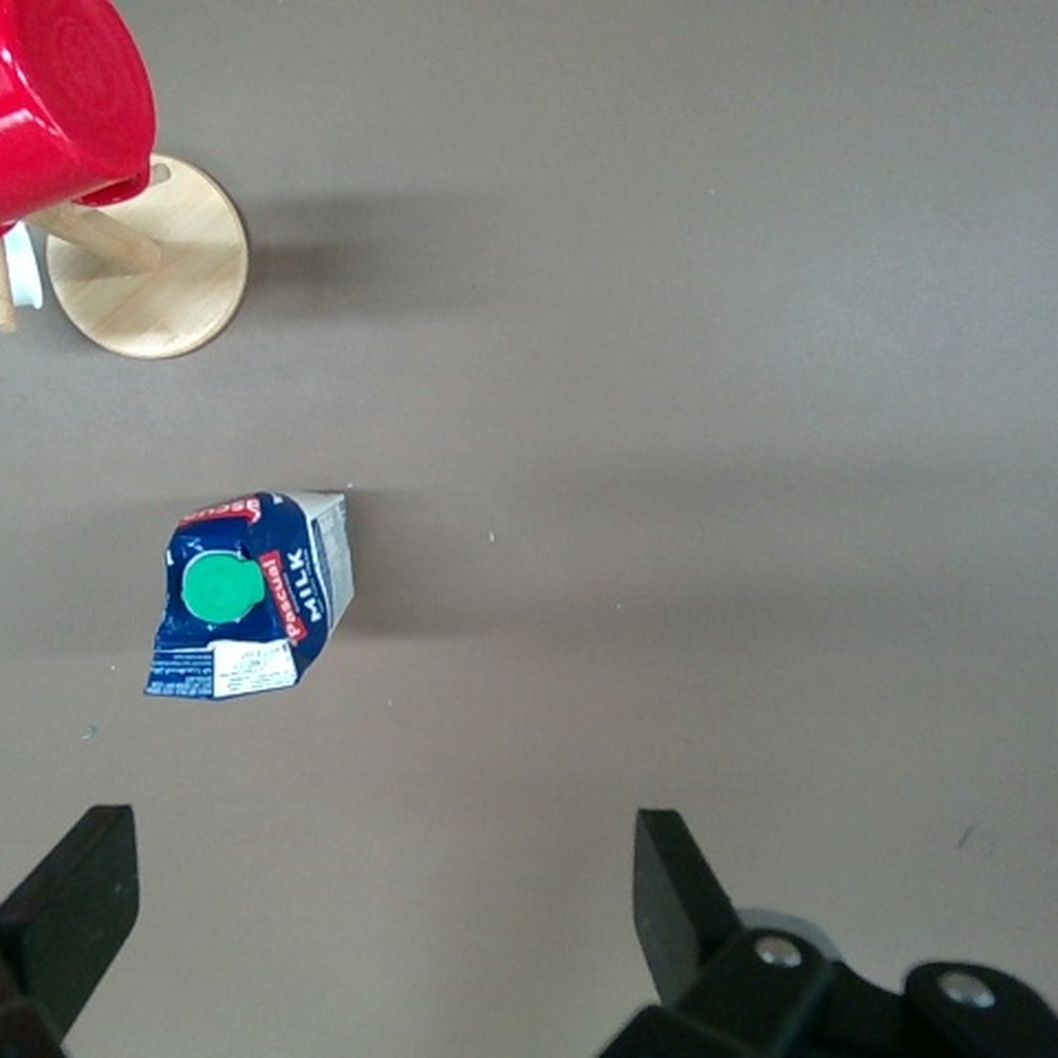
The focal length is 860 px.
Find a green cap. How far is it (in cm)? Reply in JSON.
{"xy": [223, 583], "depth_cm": 37.9}
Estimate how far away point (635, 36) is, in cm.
52.2
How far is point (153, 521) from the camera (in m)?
0.571
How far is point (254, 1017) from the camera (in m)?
0.633
